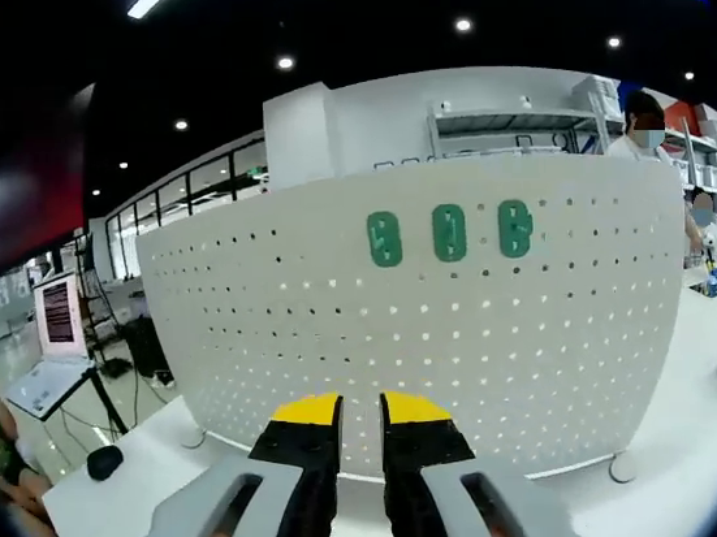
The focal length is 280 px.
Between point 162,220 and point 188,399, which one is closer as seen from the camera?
point 188,399

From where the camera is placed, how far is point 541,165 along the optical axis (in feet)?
0.548

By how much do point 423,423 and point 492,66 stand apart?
3210 mm

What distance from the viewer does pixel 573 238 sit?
0.170m

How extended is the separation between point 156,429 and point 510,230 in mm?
673

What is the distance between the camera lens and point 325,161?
2.423 m

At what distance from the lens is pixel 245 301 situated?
0.907 ft

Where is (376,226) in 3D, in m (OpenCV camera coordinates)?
(0.014, -0.033, 0.217)

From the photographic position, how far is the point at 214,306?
29.5 centimetres

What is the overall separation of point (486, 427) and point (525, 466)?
106 mm

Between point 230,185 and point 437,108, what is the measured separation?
3067 mm

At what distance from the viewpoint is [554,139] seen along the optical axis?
1996 mm

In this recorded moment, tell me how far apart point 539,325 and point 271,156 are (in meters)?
2.859

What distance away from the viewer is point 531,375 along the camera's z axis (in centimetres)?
20.2

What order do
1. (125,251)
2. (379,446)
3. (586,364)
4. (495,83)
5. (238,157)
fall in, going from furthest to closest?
(125,251) > (238,157) > (495,83) > (379,446) > (586,364)

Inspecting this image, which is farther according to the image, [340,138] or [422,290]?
[340,138]

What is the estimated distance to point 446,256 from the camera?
0.206 meters

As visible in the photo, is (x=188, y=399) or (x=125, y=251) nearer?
(x=188, y=399)

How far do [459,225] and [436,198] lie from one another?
0.090 feet

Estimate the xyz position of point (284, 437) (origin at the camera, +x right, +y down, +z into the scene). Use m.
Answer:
(-0.022, 0.050, 0.069)

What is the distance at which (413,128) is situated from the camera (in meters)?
2.397

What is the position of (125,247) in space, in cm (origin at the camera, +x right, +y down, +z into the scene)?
(-487.3, -41.9, 420.5)

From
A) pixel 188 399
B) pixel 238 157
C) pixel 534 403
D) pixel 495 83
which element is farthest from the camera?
pixel 238 157
